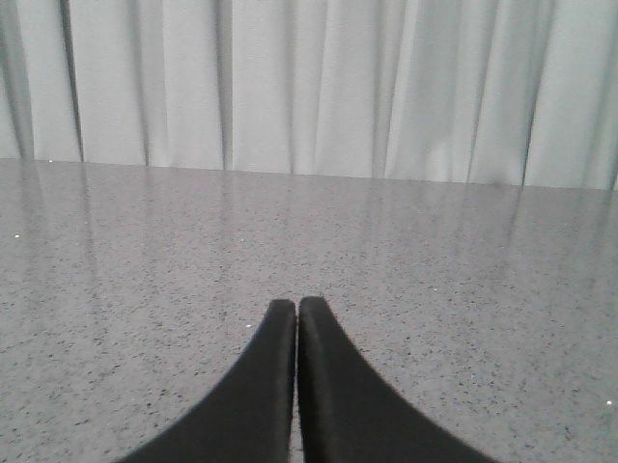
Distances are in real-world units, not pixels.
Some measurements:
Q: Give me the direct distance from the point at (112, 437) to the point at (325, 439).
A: about 0.237 m
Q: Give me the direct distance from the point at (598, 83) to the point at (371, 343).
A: about 0.644 m
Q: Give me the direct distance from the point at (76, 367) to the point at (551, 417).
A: about 0.294 m
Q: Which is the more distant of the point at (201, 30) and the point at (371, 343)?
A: the point at (201, 30)
